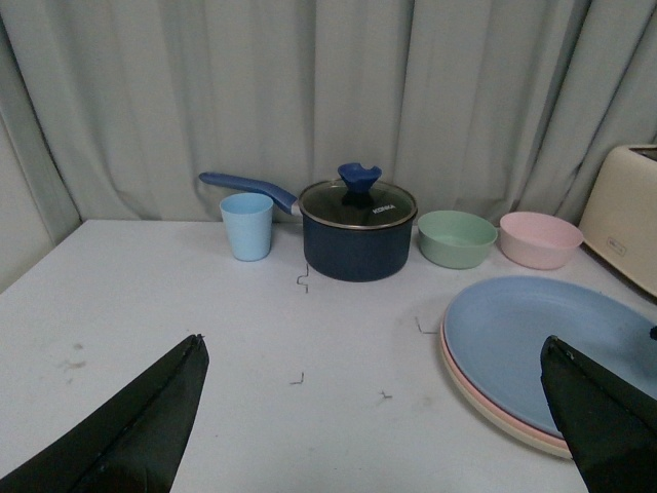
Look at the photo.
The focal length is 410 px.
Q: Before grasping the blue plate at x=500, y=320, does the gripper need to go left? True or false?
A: false
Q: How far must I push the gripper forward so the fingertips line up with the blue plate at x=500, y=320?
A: roughly 12.0 in
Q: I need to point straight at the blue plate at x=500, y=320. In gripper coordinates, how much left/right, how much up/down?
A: 7.8 in to the right, 9.7 in down
